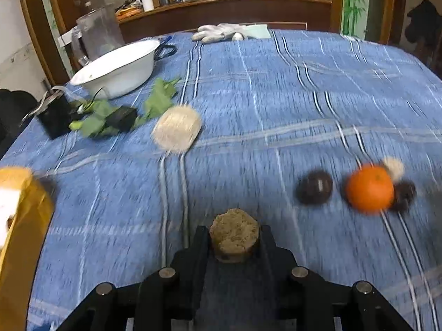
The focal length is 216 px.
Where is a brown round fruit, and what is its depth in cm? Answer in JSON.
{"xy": [234, 238], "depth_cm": 11.2}
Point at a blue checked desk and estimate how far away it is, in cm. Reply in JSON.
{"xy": [305, 108], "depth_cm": 21.0}
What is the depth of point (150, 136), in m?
0.195
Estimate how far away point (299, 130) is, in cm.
18.7
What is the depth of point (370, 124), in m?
0.191
